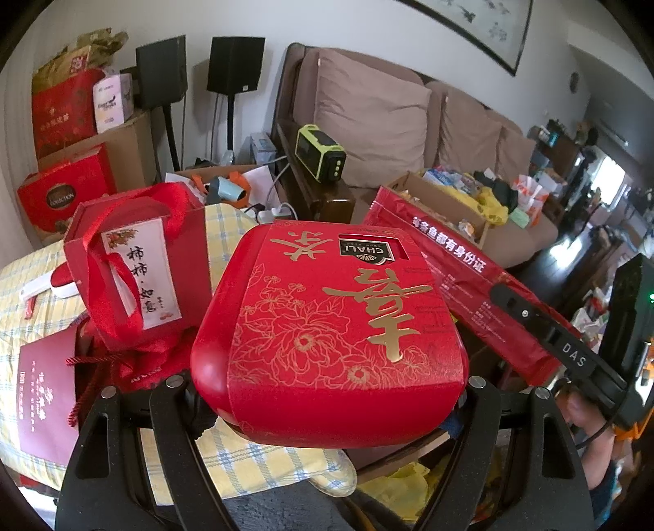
From this vantage point, how far off is the point at x=228, y=150? Use cm. Round it. -> about 81 centimeters
Between the point at x=492, y=254 and the point at x=246, y=454, how far is it? Use cm. Round it. -> about 100 centimeters
Does the point at x=155, y=360 or the point at x=274, y=191 sit farther from the camera? -> the point at x=274, y=191
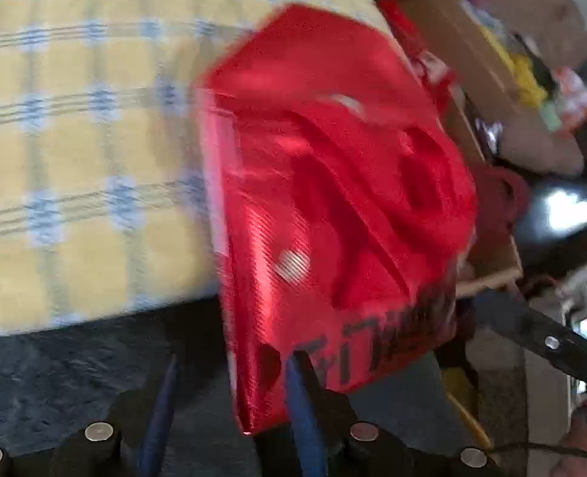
From this vantage point, how far off is the point at x=512, y=376? Use cm. Round it. -> about 74 centimeters
Between the point at x=413, y=49 and the point at x=394, y=28, how far is it? Use cm. Round it. -> about 4 centimeters
Does the point at x=131, y=109 or the point at x=129, y=456 sit farther from the camera? -> the point at x=131, y=109
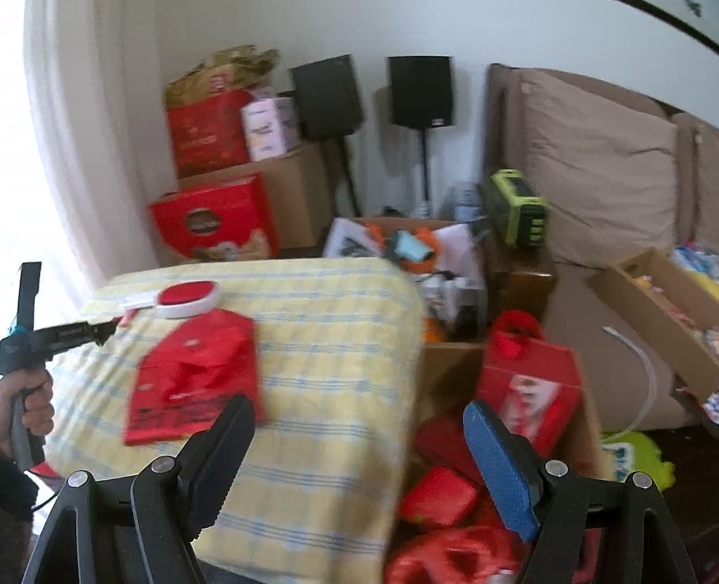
From this vantage point, how far off is the point at x=125, y=406? Use cm. Round it. -> about 28 centimeters
Between the point at x=235, y=420 and the point at x=470, y=511, how far is it? Use cm. Round it. -> about 32 centimeters
Does the point at x=582, y=332 or the point at x=595, y=444 sit farther from the camera? -> the point at x=582, y=332
